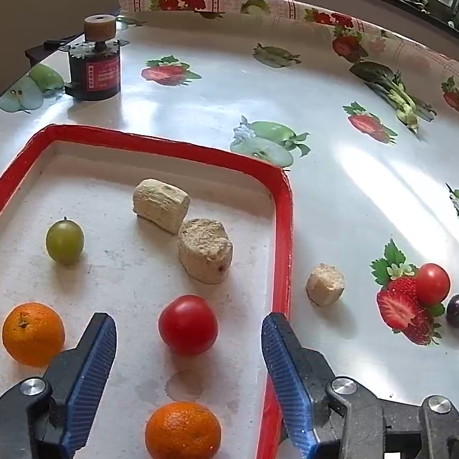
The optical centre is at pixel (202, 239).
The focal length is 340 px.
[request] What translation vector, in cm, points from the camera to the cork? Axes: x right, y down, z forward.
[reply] (-8.6, -20.7, 28.8)
